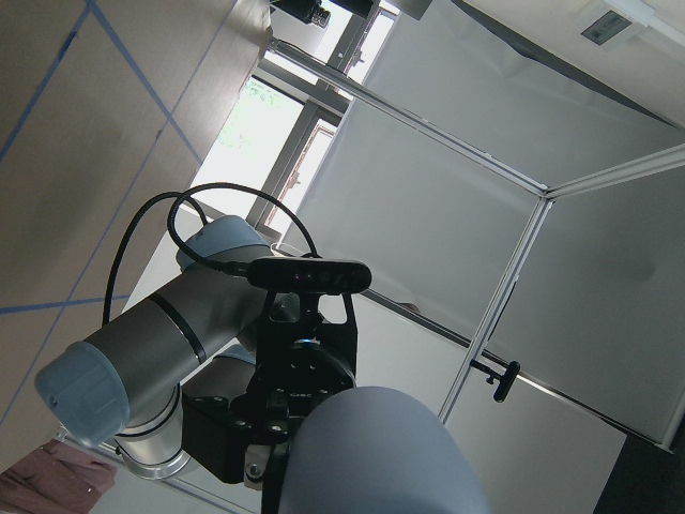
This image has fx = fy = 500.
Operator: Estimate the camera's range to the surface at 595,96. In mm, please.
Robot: 3012
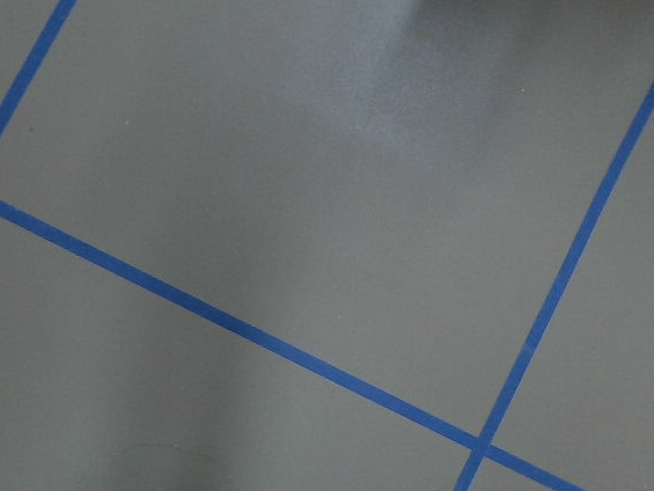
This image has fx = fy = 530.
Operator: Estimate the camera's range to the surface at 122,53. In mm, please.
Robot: 369
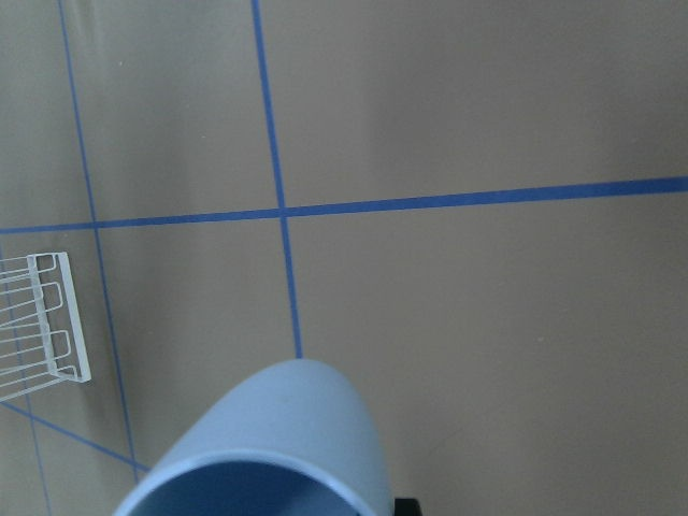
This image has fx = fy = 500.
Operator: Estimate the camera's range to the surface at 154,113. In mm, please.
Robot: 634
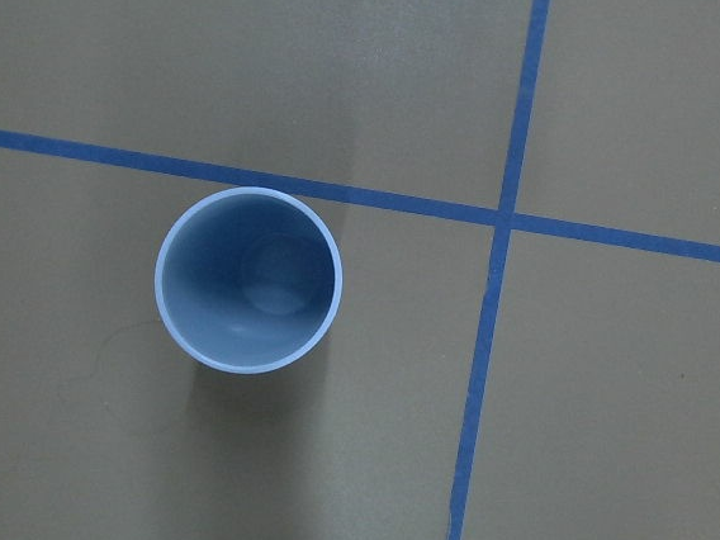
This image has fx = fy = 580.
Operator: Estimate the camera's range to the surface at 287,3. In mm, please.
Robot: 348
